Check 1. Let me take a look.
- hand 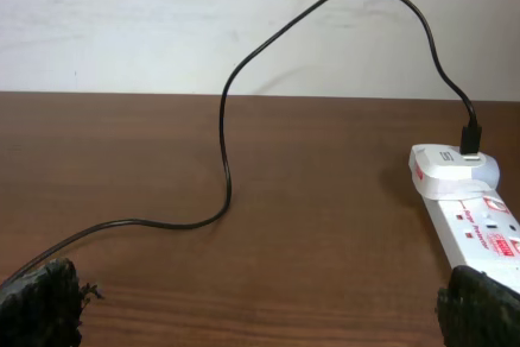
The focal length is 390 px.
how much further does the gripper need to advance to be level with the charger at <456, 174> Roughly 0.226m ahead of the tips.
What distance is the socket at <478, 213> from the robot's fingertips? 0.302m, roughly.
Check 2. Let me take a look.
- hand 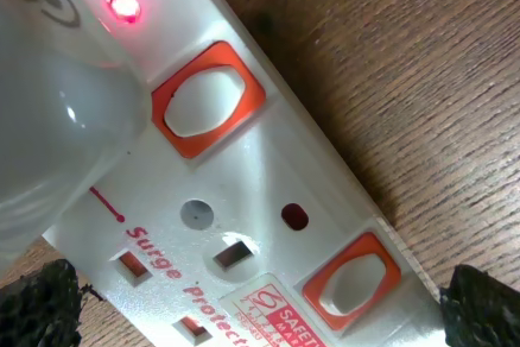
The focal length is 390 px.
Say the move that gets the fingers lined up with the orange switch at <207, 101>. The move is 0.011m to the left and 0.046m up.
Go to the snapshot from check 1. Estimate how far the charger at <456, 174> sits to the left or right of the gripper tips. Maybe 0.168m to the right.
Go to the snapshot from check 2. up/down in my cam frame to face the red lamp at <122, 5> Needs to go up.
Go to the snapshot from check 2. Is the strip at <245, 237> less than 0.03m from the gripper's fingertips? Yes.
